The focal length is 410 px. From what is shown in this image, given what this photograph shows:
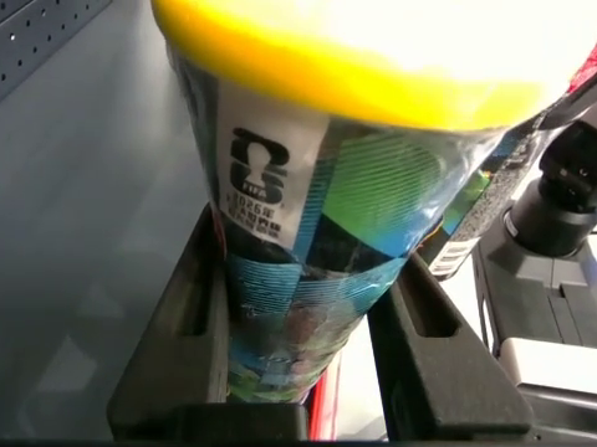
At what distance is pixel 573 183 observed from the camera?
0.45m

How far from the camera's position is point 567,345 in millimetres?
436

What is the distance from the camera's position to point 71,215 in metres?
0.26

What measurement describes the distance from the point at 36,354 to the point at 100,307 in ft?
0.13

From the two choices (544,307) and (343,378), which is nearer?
(343,378)

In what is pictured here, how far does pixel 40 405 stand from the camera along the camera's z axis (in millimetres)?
185

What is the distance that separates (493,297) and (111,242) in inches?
16.23

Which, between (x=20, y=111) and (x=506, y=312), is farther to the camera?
(x=506, y=312)

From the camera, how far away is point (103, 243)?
9.86 inches

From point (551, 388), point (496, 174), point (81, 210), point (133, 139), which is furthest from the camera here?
point (551, 388)

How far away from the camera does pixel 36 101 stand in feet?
1.10

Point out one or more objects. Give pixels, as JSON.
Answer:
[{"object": "can", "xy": [300, 248]}]

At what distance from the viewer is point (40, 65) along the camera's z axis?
37.1cm

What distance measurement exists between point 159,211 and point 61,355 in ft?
0.36

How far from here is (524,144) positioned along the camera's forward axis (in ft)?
0.65

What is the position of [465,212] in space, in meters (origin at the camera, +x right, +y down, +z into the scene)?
(0.093, -0.006, 0.238)

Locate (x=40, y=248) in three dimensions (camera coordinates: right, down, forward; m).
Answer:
(-0.162, 0.016, 0.241)

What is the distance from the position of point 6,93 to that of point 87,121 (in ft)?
0.27
